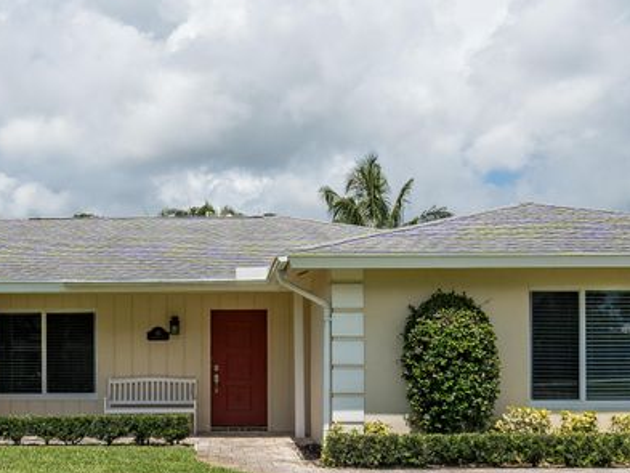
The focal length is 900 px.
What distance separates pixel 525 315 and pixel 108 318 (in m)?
7.36

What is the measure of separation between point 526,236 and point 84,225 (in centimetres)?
1090

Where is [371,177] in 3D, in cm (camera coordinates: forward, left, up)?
(3620, -206, 216)

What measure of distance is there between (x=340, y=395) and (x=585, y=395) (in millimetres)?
3603

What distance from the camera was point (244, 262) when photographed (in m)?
16.8

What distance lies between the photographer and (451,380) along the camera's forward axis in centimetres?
1232

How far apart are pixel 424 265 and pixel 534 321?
2.10 m

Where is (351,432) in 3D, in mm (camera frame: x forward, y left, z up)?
(12095, -491, -2673)

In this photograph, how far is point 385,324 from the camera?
1303 centimetres

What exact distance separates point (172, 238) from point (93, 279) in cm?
420

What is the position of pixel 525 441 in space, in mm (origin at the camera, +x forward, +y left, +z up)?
(11767, -2696, -2689)

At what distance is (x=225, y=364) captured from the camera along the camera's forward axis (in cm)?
1646

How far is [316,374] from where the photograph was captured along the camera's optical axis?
14.3 m

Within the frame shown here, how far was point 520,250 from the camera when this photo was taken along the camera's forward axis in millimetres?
12696

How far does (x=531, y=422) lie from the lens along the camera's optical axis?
41.9 ft

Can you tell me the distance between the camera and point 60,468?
418 inches

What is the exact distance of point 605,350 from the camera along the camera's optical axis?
13.5m
